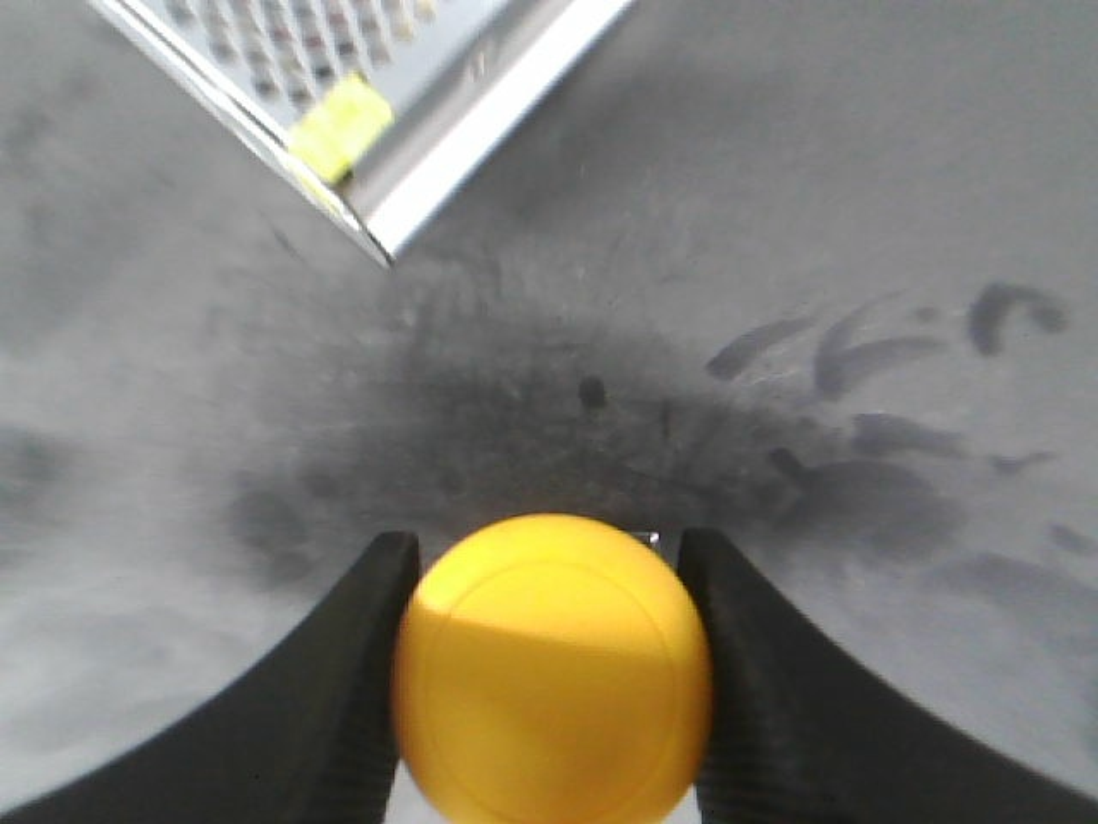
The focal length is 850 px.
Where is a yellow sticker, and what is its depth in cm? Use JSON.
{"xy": [343, 124], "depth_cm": 15.2}
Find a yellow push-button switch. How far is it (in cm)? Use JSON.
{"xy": [549, 678], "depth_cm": 9.6}
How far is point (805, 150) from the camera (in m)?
0.19
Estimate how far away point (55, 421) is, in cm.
18.3
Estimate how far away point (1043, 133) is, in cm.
19.3
